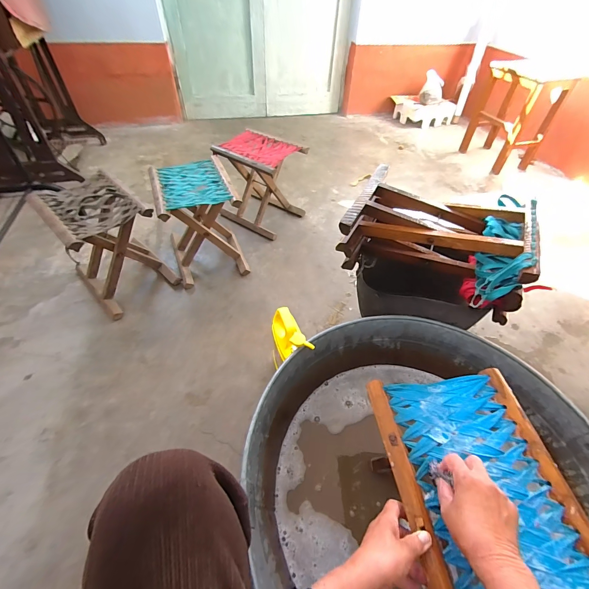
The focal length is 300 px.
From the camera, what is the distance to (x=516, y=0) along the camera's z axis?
1.800 metres

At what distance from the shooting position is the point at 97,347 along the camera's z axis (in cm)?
92.6

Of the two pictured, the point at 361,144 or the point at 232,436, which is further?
the point at 361,144

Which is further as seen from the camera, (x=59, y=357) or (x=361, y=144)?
(x=361, y=144)

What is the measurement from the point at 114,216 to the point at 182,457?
76.9cm

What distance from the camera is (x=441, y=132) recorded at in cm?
213.6

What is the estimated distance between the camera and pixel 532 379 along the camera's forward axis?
0.655 meters

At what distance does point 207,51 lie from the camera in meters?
1.859

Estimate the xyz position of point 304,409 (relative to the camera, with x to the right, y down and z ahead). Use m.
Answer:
(0.024, 0.272, 0.721)

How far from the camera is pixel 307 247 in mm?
1265

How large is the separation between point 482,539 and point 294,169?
161.8cm

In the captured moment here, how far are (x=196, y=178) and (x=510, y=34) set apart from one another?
2.288 m

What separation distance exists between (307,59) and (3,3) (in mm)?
1554

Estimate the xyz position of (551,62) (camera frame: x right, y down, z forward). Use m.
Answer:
(1.481, -1.335, 1.755)

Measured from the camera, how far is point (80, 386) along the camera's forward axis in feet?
2.831

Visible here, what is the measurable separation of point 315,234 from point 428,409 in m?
0.944

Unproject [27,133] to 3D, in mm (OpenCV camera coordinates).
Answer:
(-1107, -669, 1264)

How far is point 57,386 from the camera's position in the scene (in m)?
0.874

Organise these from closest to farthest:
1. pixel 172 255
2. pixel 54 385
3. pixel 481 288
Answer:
1. pixel 481 288
2. pixel 54 385
3. pixel 172 255

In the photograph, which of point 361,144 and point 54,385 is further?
point 361,144

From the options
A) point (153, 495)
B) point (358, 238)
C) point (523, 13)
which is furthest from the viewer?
point (523, 13)

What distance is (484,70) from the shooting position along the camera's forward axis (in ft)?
6.808

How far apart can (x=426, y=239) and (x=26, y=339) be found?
1.125 m
